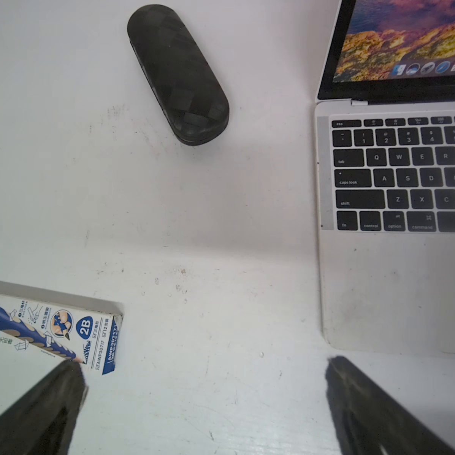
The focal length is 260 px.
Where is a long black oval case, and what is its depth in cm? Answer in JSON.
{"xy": [177, 73], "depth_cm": 25.0}
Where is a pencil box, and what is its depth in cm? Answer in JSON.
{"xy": [30, 327], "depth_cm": 24.0}
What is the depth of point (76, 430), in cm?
23.3
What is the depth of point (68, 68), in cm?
31.7
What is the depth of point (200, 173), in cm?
26.4
